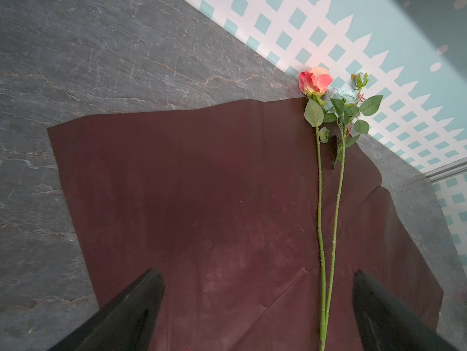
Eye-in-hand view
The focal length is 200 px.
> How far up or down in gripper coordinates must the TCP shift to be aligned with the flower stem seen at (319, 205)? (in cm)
Down by 12.3 centimetres
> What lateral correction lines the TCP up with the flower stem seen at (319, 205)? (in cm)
Right by 11.7 centimetres
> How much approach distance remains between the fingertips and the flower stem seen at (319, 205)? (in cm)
22.3 centimetres
